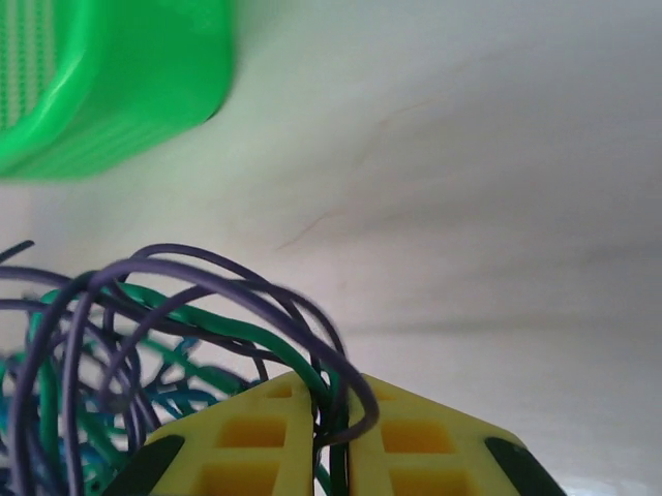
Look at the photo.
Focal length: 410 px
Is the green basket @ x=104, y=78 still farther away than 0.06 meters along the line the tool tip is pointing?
Yes.
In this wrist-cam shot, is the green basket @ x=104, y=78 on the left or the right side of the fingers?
Left.
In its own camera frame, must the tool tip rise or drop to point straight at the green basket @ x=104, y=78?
Up.
